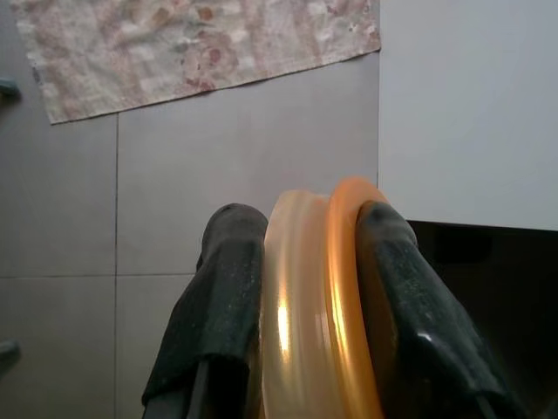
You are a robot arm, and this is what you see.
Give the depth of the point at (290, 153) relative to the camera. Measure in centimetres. Roughly 66.7 centimetres
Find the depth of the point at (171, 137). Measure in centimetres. Roughly 62.2 centimetres
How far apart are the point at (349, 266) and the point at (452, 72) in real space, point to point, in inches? Roughly 21.1 inches
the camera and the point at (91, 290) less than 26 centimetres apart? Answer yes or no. No
